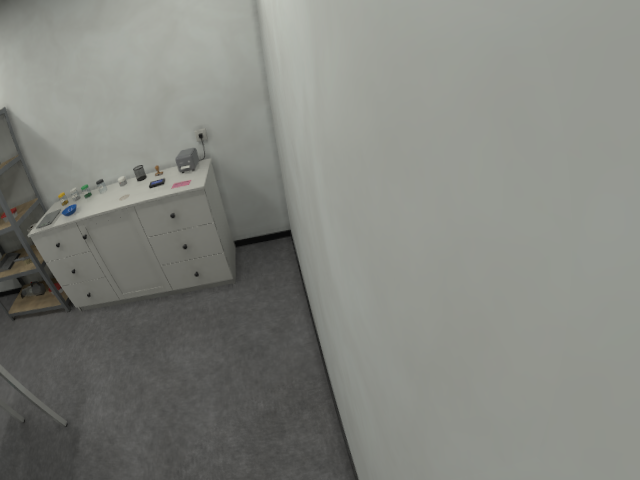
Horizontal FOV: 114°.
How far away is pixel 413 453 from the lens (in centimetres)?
29.9

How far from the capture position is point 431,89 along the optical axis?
0.493ft

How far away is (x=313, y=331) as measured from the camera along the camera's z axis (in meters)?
1.960

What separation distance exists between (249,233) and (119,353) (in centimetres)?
145.4

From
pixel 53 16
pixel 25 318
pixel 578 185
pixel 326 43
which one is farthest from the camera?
pixel 25 318

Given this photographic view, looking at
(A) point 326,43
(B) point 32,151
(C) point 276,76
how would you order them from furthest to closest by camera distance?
(B) point 32,151 > (C) point 276,76 > (A) point 326,43

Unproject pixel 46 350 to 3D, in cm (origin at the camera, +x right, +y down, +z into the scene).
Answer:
(-224.8, 90.8, 184.9)

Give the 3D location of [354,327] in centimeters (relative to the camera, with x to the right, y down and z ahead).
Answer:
(6.0, 15.2, 54.0)

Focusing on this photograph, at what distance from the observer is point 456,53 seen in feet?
0.391

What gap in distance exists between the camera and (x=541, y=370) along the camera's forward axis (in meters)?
0.103

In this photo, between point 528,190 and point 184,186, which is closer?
point 528,190

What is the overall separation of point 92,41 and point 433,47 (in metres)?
2.492

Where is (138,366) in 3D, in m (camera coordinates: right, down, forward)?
(-1.205, 0.840, 1.781)

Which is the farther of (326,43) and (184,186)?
(184,186)

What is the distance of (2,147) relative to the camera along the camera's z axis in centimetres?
166.3

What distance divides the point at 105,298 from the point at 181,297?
67.7 cm

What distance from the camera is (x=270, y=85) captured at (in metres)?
1.696

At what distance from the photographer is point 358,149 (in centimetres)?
30.9

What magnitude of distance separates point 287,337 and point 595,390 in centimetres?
196.9

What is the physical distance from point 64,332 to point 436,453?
2924mm

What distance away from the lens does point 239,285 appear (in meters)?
2.357

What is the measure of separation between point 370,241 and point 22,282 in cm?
386.8
